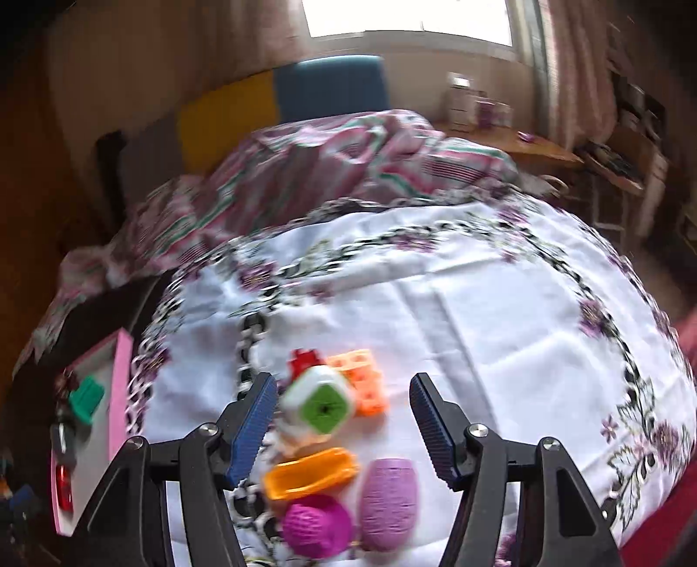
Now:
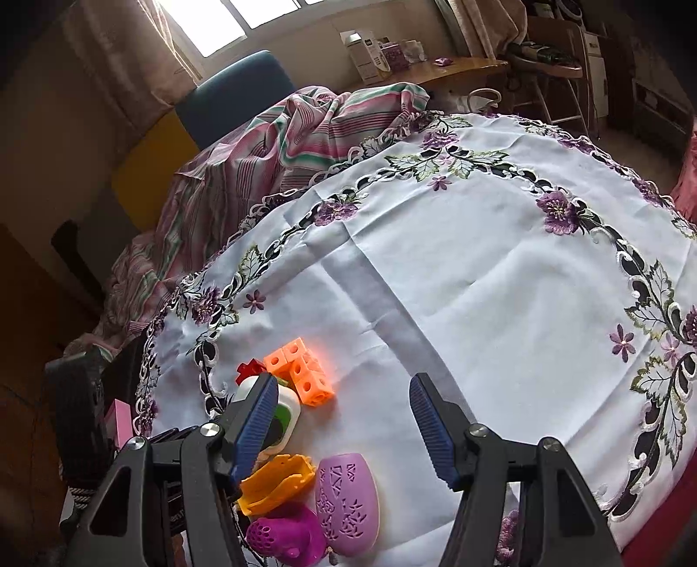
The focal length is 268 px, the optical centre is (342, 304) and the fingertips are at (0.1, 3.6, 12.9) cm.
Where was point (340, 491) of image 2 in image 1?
[392, 490]
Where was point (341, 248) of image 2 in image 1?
[417, 279]
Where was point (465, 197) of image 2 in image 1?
[526, 277]
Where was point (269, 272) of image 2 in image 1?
[344, 273]
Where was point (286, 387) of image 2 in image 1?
[344, 390]
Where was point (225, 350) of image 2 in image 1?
[279, 329]
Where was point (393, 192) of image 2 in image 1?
[469, 248]
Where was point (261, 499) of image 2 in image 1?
[304, 486]
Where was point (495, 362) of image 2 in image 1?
[524, 414]
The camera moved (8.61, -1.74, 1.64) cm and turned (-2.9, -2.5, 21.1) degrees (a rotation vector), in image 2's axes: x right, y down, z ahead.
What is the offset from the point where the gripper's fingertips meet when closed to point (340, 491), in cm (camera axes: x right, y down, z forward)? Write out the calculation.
Same point in image 1: (392, 490)
Lens distortion: too large to triangulate
Depth ≈ 13.7 cm
Right of the camera ≈ -0.1 cm
Down from the camera ≈ 11.5 cm
From the fingertips = (right, down, depth) - fingertips = (-0.1, 11.5, 13.7) - (0.1, 3.6, 12.9) = (-0.2, 7.9, 0.8) cm
Between the fingers? no
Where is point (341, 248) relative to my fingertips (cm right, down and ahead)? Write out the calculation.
Same point in image 1: (417, 279)
Lens distortion: small
Corrected for the turn = (417, 279) rotated by (2.9, 2.5, -21.1) degrees = (413, 237)
Shift in x = 413 - 341 = 72 px
Pixels from centre = 413 - 342 = 71 px
Depth = (focal length * move right - pixels from centre * move ahead) / shift = (268 * 8.61 - 71 * 1.64) / 72 = (2307.48 - 116.44) / 72 = 2191.04 / 72 = 30.4 cm
Right of the camera = (x - centre x) * depth / focal length = (341 - 342) * 30.4 / 268 = -0.1 cm
Down from the camera = (y - centre y) * depth / focal length = (248 - 304) * 30.4 / 268 = -6.4 cm
From the fingertips = (right, down, depth) - fingertips = (-0.1, -6.4, 30.4) - (0.1, 3.6, 12.9) = (-0.2, -10.0, 17.5) cm
Between the fingers? no
